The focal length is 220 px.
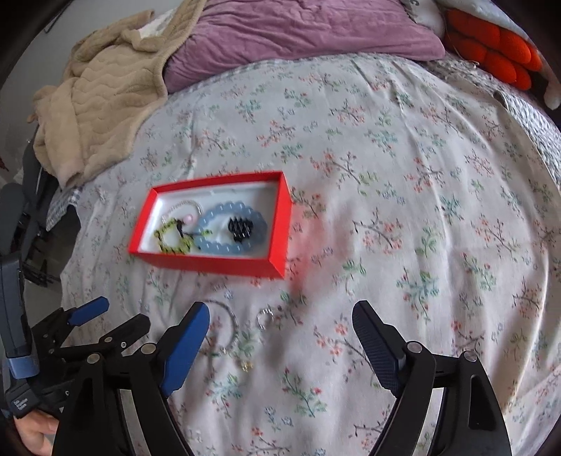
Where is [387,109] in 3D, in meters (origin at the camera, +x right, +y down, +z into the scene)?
(0.164, -0.211, 0.255)

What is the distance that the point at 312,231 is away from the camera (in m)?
0.229

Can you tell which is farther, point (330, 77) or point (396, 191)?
point (330, 77)

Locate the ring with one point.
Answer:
[264, 317]

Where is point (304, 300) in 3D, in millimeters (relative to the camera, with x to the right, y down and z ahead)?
(21, 50, 197)

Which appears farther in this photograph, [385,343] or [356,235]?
[356,235]

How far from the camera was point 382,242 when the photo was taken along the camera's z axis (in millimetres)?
201

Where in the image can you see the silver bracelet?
(228, 329)

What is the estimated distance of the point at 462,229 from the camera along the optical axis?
0.590 ft

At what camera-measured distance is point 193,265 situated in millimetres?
217

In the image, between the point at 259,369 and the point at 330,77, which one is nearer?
the point at 259,369

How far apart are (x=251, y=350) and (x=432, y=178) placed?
0.286 m

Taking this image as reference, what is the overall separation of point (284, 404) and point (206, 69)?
2.295 ft

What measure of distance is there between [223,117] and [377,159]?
10.16 inches

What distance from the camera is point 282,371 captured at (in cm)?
17.6

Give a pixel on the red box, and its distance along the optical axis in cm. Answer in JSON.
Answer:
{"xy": [210, 261], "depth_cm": 19.3}

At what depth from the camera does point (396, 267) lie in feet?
0.615

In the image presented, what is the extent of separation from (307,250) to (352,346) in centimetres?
10.5

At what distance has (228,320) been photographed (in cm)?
20.9

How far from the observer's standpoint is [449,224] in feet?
0.614
